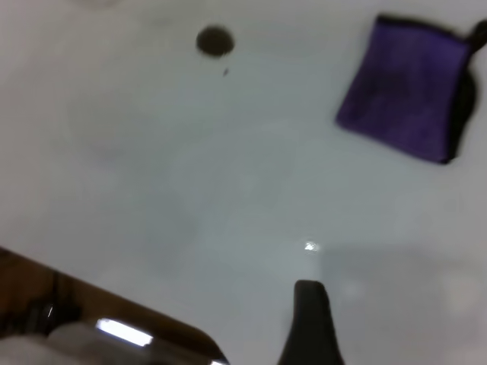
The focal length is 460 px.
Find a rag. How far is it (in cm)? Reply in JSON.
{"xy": [408, 87], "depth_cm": 43.1}
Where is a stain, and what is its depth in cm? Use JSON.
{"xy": [214, 42], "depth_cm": 47.4}
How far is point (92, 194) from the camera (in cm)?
46.4
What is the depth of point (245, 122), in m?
0.454
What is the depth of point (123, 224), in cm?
45.3
